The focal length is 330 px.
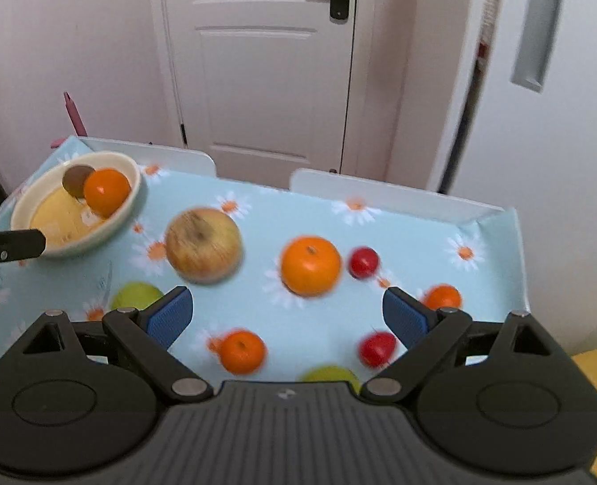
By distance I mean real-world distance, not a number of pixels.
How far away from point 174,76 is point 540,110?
1381 mm

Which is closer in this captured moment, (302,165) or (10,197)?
(10,197)

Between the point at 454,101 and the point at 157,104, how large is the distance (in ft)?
4.358

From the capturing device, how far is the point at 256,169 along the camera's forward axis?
5.007 ft

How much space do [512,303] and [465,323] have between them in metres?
0.258

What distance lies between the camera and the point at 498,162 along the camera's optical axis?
37.8 centimetres

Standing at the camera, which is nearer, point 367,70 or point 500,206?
point 500,206

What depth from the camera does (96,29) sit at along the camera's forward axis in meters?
0.793

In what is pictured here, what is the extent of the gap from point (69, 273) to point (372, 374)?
0.337 metres

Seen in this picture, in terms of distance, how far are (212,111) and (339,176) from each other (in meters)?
1.158

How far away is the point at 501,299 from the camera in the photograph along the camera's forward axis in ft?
0.967

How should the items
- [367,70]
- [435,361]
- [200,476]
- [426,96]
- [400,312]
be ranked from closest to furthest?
[200,476], [435,361], [400,312], [426,96], [367,70]

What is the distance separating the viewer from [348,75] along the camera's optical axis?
108.1cm

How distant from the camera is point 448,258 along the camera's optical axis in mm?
349

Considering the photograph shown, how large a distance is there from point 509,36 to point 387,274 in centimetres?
30.6

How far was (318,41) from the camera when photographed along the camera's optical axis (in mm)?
1012

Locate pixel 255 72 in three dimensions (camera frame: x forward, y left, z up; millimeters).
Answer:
(1159, 164, 658)

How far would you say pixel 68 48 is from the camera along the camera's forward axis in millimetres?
719

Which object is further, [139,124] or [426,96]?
[139,124]

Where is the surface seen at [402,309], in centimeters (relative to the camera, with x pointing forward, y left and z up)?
(11.7, -3.9, -2.5)

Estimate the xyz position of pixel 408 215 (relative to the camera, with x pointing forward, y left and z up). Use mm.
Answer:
(389, -134, 32)

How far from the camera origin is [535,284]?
1.718ft

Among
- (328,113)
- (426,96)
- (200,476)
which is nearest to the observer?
(200,476)
